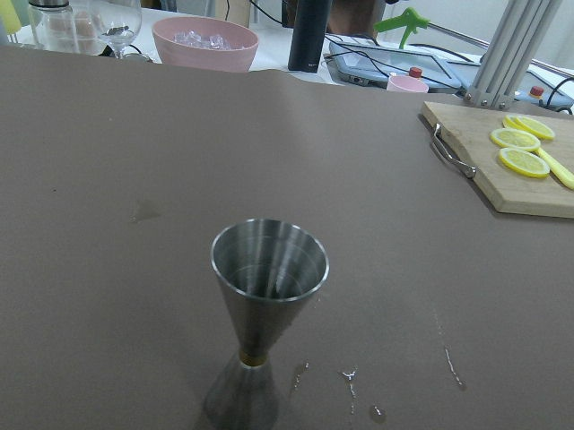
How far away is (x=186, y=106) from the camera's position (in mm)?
513

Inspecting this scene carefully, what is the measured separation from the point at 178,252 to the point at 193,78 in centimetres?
34.4

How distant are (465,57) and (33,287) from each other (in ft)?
4.269

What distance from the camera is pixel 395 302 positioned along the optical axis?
0.317 m

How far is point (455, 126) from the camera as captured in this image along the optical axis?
552 mm

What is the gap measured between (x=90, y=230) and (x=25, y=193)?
0.072m

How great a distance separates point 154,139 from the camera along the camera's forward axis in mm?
442

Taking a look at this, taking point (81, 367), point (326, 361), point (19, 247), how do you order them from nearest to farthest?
point (81, 367) < point (326, 361) < point (19, 247)

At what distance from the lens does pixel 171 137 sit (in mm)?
449

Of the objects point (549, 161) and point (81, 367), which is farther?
point (549, 161)

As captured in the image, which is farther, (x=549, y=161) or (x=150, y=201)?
(x=549, y=161)

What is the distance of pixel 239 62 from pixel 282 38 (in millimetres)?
486

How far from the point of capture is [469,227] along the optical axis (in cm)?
40.8

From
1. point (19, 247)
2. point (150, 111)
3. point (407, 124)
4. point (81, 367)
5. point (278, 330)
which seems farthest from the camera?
point (407, 124)

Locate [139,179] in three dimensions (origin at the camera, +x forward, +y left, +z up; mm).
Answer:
(383, 136, 35)

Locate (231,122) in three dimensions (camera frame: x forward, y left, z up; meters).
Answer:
(0.498, 0.066, 0.114)

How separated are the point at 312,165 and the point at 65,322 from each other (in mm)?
282

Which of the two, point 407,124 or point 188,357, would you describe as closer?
point 188,357

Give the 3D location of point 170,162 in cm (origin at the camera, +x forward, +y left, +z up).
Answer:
(41.3, 11.5, 5.4)

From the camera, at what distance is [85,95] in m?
0.491

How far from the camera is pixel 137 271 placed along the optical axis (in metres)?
0.300

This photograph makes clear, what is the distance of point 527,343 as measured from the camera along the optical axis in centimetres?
30.6
